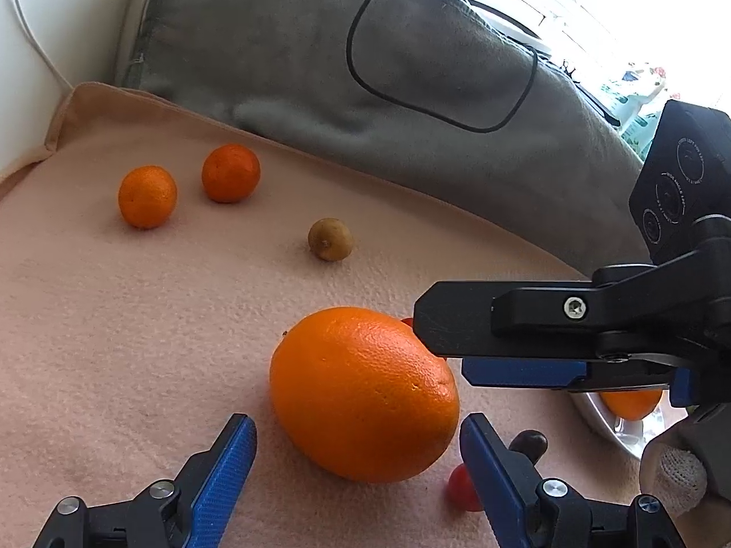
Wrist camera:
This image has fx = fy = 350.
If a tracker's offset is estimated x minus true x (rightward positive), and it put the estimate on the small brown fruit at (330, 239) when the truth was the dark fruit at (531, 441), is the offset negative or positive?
negative
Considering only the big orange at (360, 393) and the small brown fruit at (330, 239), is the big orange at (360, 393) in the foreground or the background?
the foreground
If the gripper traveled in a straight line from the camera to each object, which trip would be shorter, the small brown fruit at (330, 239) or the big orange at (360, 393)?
the big orange
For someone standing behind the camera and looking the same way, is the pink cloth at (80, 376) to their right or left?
left
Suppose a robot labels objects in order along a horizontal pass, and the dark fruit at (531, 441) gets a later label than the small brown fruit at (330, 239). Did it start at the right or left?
left
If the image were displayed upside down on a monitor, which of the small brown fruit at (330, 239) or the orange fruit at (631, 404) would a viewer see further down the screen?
the small brown fruit
